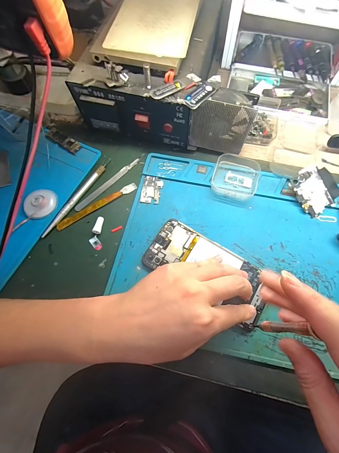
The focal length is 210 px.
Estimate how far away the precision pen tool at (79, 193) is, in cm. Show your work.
Edge pixels: (109, 159), (41, 238)
Real size across the view ≈ 14.9 cm
Apparent size = √((109 - 41)² + (238 - 159)²) = 104 px
Depth = focal length · real size / apparent size = 210 · 14.9 / 104 = 30.1 cm
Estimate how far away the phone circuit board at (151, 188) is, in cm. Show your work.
Edge pixels: (155, 176), (148, 203)
Real size across the view ≈ 4.0 cm
Apparent size = √((155 - 148)² + (203 - 176)²) = 28 px
Depth = focal length · real size / apparent size = 210 · 4.0 / 28 = 30.0 cm
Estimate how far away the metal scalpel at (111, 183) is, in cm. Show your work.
Edge pixels: (74, 210), (143, 154)
Real size across the view ≈ 13.2 cm
Apparent size = √((143 - 74)² + (210 - 154)²) = 89 px
Depth = focal length · real size / apparent size = 210 · 13.2 / 89 = 31.1 cm
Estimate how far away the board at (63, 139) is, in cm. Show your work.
Edge pixels: (46, 130), (78, 150)
Real size across the view ≈ 6.1 cm
Apparent size = √((78 - 46)² + (150 - 130)²) = 38 px
Depth = focal length · real size / apparent size = 210 · 6.1 / 38 = 33.7 cm
